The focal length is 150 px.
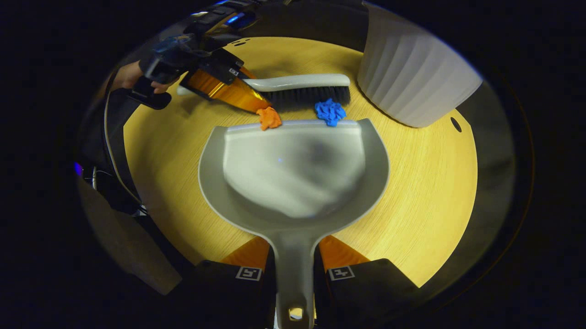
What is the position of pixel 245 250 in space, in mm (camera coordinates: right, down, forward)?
(-40, 76, 96)

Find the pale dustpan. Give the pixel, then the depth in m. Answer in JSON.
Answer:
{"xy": [293, 171], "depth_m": 0.180}

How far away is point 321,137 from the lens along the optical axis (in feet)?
0.612

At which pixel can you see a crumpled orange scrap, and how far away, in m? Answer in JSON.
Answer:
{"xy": [269, 118], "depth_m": 0.184}

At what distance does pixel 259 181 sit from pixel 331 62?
1.125 feet

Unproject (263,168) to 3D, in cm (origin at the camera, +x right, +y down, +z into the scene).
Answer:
(-3.8, 0.0, 18.2)

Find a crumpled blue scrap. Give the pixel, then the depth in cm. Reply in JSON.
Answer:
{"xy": [330, 112], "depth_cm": 18.1}

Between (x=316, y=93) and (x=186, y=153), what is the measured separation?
0.254 meters

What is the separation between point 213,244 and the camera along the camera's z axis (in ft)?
0.569

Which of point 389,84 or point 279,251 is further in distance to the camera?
point 389,84

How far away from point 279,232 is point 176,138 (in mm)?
300

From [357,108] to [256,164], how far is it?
19.5 cm

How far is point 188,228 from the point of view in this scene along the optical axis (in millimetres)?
181

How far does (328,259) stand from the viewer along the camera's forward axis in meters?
0.085

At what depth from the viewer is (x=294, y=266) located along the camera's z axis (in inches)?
3.37

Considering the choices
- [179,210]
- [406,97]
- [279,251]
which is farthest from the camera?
[179,210]

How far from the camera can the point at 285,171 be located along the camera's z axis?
0.591ft

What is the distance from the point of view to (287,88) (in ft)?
0.543

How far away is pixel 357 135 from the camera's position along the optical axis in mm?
184
